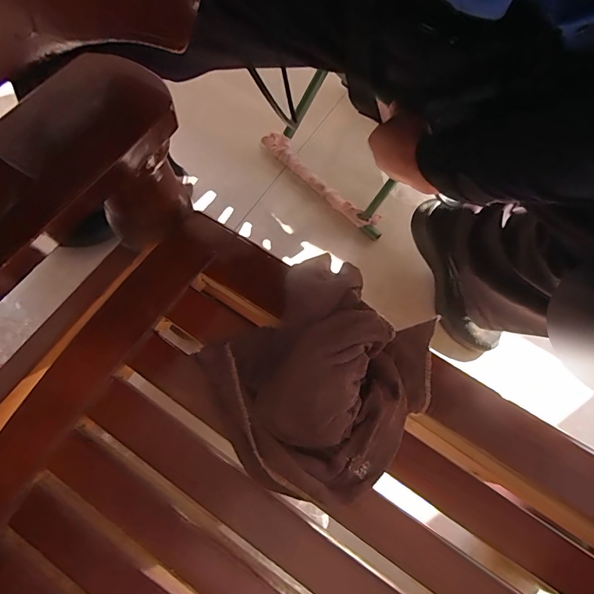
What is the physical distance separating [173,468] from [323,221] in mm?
524

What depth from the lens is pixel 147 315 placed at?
34.5cm

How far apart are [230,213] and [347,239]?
0.22 meters

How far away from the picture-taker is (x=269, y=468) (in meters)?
0.29

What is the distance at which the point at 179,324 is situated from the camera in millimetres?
346

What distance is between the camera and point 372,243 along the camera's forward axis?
0.74 meters

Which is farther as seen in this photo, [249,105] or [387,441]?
[249,105]

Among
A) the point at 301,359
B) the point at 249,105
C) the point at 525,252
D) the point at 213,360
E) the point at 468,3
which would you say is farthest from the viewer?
the point at 249,105

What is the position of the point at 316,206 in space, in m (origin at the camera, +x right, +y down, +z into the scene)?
(0.037, -0.172, 0.771)

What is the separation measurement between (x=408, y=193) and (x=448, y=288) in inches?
7.34

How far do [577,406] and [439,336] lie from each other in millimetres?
251

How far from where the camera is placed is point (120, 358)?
13.19 inches

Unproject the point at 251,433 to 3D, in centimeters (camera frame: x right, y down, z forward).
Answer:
(-3.4, 10.0, 29.7)

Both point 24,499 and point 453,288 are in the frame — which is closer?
point 24,499

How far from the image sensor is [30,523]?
31.4 cm

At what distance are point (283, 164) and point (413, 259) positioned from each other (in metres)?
0.31

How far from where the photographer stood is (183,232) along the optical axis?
1.235 feet

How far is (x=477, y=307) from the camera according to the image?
581 millimetres

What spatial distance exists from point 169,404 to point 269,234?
1.512 feet

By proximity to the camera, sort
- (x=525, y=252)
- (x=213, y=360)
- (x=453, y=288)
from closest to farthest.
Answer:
(x=213, y=360)
(x=525, y=252)
(x=453, y=288)

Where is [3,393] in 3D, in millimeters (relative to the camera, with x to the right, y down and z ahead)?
(-253, 83, 350)

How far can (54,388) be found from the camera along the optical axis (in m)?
0.33
